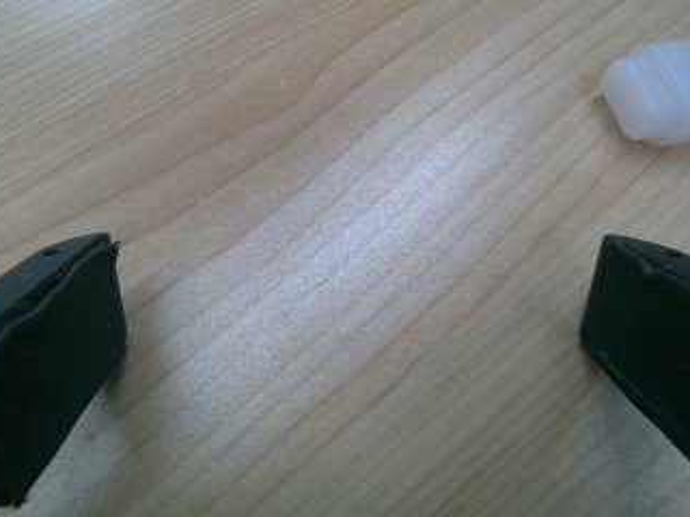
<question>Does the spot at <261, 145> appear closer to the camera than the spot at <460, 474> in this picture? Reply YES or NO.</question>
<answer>NO.</answer>
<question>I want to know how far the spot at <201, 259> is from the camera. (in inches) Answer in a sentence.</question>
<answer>The distance between the lens and the spot at <201, 259> is 4.0 inches.</answer>
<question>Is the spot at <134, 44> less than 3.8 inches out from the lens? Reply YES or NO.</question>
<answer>NO.</answer>
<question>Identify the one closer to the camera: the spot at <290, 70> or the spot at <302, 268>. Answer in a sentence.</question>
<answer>From the camera's viewpoint, the closer of the spot at <290, 70> and the spot at <302, 268> is the spot at <302, 268>.</answer>
